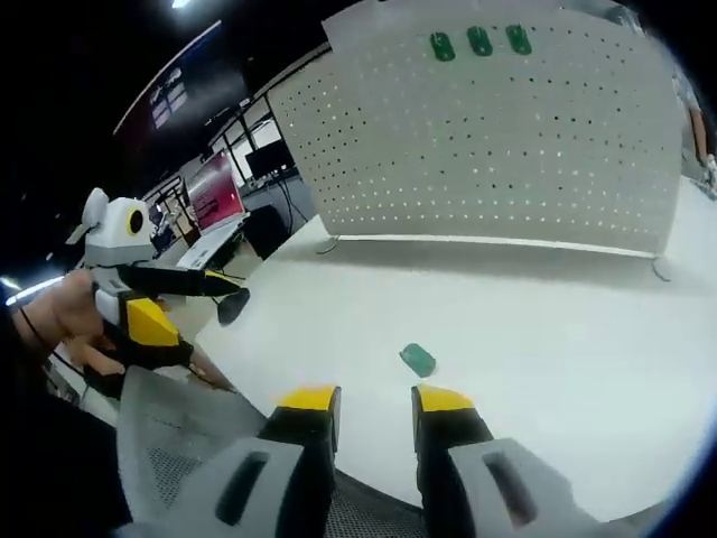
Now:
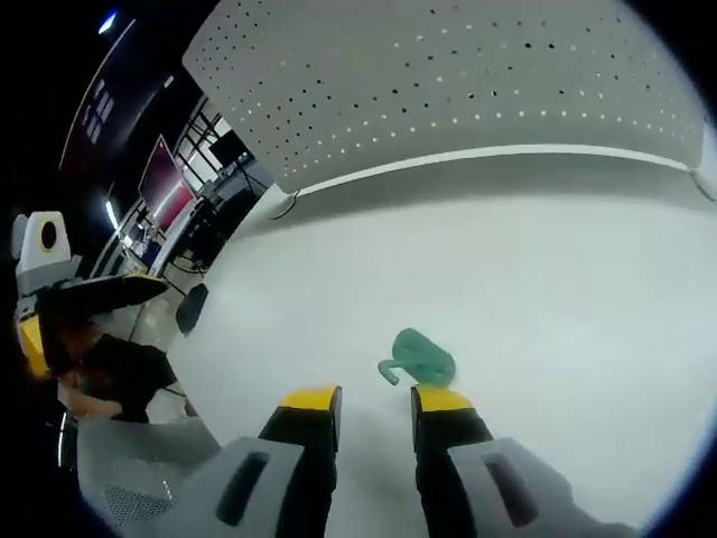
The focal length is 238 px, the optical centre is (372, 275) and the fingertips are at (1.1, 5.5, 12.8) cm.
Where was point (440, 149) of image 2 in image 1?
[458, 233]
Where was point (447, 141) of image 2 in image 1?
[463, 229]
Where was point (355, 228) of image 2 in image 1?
[384, 278]
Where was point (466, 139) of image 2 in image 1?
[477, 229]
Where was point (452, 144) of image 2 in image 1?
[466, 231]
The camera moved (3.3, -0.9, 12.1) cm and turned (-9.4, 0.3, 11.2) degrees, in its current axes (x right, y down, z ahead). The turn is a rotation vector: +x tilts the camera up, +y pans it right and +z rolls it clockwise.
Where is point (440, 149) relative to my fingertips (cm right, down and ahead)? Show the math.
Match in image 1: (458, 233)
Lens distortion: too large to triangulate
Depth ≈ 24.7 cm
Right of the camera ≈ 8.1 cm
Down from the camera ≈ -15.0 cm
From the fingertips = (right, down, depth) - fingertips = (8.1, -15.0, 24.7) - (1.1, 5.5, 12.8) = (7.0, -20.5, 11.9) cm
Between the fingers? no
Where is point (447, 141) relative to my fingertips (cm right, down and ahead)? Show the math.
Match in image 1: (463, 229)
Lens distortion: too large to triangulate
Depth ≈ 23.5 cm
Right of the camera ≈ 8.7 cm
Down from the camera ≈ -15.5 cm
From the fingertips = (right, down, depth) - fingertips = (8.7, -15.5, 23.5) - (1.1, 5.5, 12.8) = (7.6, -21.0, 10.7) cm
Between the fingers? no
